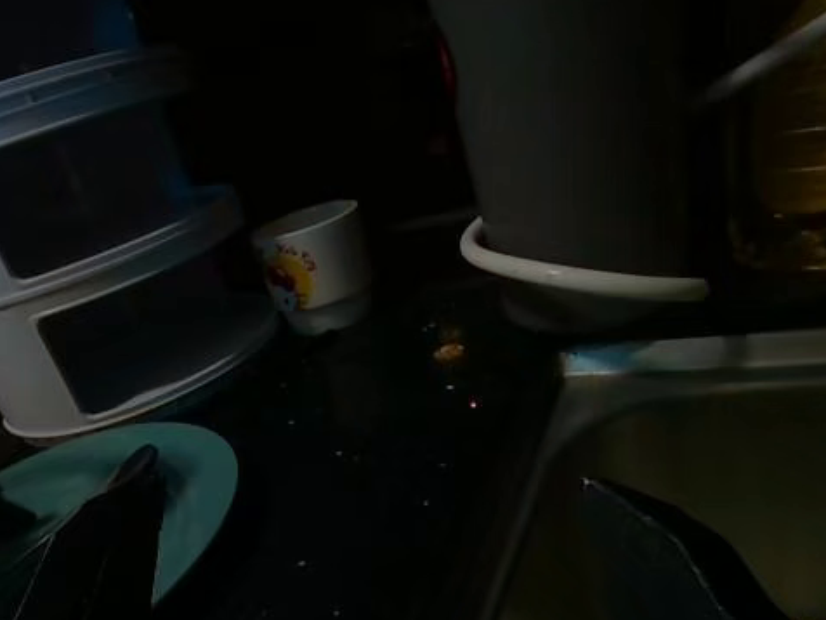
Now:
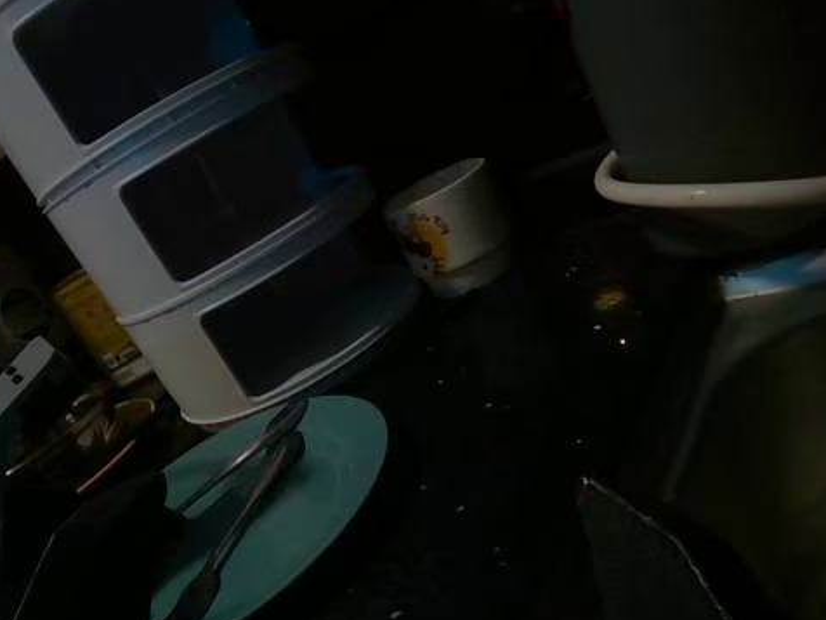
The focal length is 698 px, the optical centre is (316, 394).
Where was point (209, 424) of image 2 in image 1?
[34, 438]
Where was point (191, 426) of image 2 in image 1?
[14, 437]
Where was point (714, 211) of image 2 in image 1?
[565, 291]
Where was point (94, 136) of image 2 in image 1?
out of view
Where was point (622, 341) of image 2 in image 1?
[472, 404]
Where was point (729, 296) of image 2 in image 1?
[568, 372]
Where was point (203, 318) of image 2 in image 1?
[41, 322]
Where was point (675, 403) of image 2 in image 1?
[517, 472]
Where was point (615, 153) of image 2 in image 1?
[481, 220]
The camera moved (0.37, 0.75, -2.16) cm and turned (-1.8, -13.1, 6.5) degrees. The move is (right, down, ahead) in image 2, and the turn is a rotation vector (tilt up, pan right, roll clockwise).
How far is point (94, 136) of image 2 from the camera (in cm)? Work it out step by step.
Same point in image 1: out of view, so can't triangulate
Depth by eye ≈ 46.1 cm
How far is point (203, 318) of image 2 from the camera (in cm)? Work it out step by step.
Same point in image 1: (41, 322)
Lens distortion: small
Corrected for the turn = (41, 322) rotated by (1.8, 13.1, -6.5) degrees = (205, 326)
Shift in y = 326 - 318 = 8 px, too small to triangulate
Depth by eye ≈ 48.7 cm
